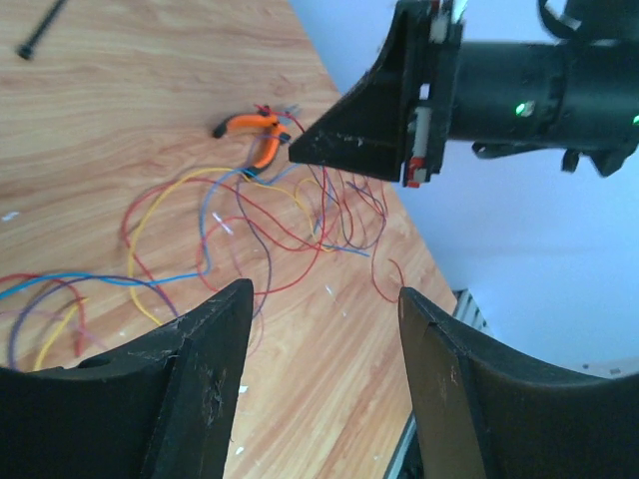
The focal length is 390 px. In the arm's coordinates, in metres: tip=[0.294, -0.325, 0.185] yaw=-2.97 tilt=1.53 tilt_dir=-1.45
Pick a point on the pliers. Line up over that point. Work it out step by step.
Pliers: at (276, 135)
Where the gripper would land: (136, 382)
Offset right in the picture ≈ 0.061 m
Offset up in the picture ≈ 0.281 m
Picture right, in the arm's axes = (cos(yaw), sin(yaw)) = (cos(-2.97), sin(-2.97)) = (-0.985, -0.171)
Picture up, in the arm's axes = (-sin(yaw), cos(yaw)) = (0.171, -0.985)
Move = offset right * picture right + offset up * picture up = 0.061 * (-0.985, -0.171) + 0.281 * (0.171, -0.985) = (-0.012, -0.287) m
Goal = tip + move = (0.294, -0.325) + (-0.012, -0.287) = (0.282, -0.612) m
Length of the move = sqrt((-0.012)^2 + (-0.287)^2) = 0.287 m
Lined up already (within 0.02 m)? 0.287 >= 0.02, so no
